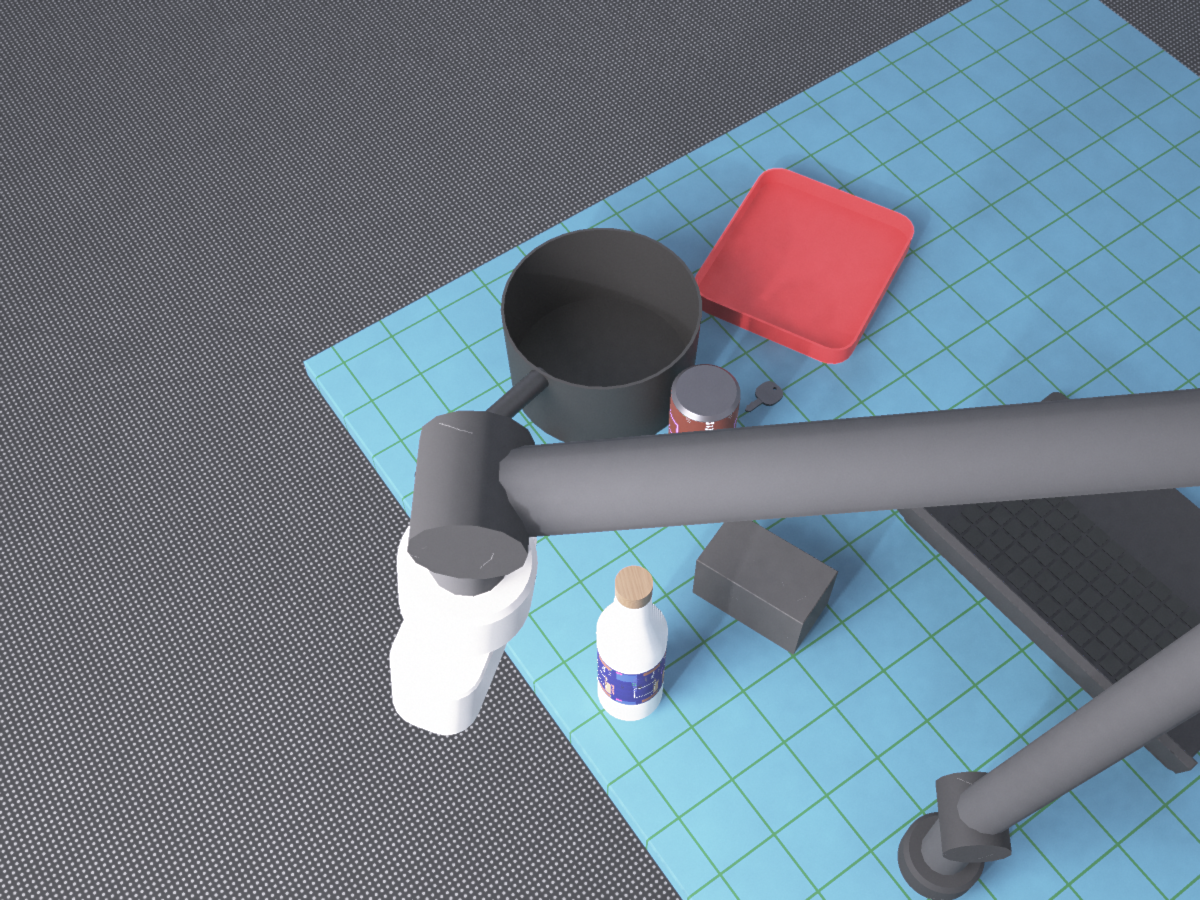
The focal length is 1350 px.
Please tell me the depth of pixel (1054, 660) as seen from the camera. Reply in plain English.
It's about 1.26 m away.
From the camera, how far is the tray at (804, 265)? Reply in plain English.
Roughly 1.50 m.
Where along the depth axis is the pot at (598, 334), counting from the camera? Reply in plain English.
Approximately 1.45 m.
